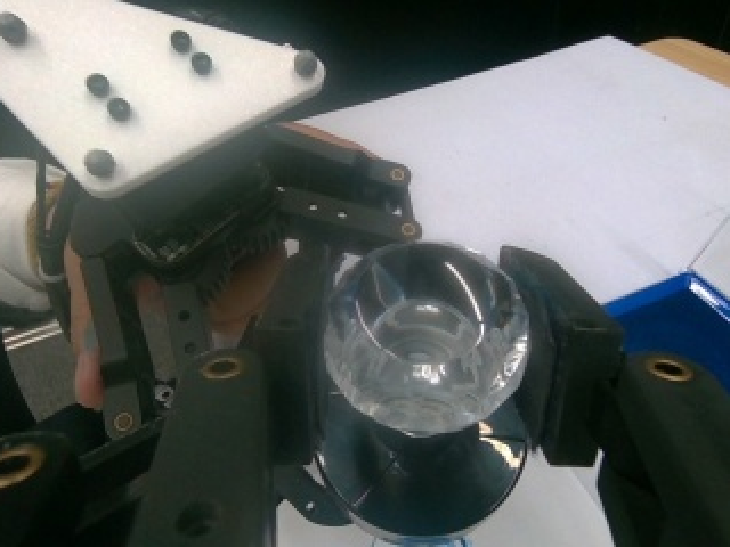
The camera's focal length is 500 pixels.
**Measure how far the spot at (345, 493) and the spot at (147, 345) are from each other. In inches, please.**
around 3.3 in

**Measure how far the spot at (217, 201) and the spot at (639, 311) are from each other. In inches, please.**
around 8.4 in

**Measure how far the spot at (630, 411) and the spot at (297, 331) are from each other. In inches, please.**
around 1.9 in

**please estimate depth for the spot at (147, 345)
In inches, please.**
around 5.9 in

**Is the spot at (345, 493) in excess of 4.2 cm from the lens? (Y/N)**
Y

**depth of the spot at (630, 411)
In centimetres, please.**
around 6.6 cm

